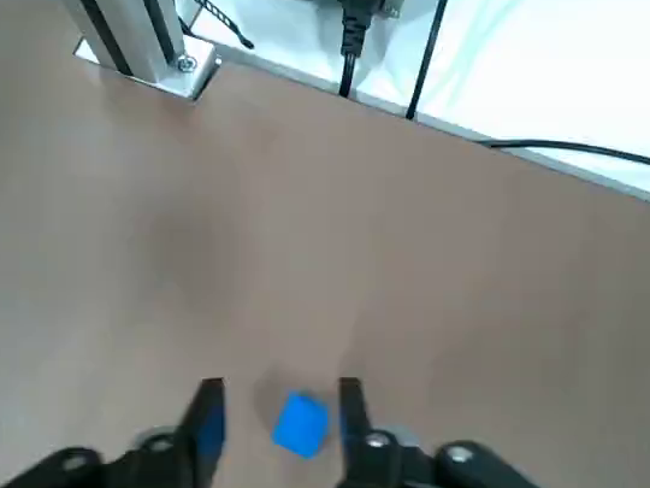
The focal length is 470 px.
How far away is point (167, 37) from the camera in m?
0.248

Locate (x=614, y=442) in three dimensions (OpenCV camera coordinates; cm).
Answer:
(14.0, 9.6, 23.1)

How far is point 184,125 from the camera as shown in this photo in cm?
26.6

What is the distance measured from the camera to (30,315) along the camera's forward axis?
0.765 feet

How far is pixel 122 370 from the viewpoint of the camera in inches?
9.08

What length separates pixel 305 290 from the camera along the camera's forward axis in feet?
0.814

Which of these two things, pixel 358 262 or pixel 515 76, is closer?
pixel 358 262

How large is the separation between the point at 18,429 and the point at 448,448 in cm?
21.2

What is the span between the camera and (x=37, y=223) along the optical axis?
24.6cm

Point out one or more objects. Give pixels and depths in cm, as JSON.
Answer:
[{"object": "metal post", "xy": [126, 16], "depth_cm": 21.5}]

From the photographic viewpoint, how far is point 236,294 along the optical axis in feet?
0.802

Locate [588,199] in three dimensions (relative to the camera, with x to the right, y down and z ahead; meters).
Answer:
(0.150, -0.026, 0.269)

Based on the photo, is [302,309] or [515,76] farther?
[515,76]

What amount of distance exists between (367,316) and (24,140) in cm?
21.6

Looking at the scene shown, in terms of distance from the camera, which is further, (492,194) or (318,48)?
(318,48)

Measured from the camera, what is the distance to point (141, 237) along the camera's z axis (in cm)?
24.8

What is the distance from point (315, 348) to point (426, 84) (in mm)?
174

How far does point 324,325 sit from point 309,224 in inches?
2.18
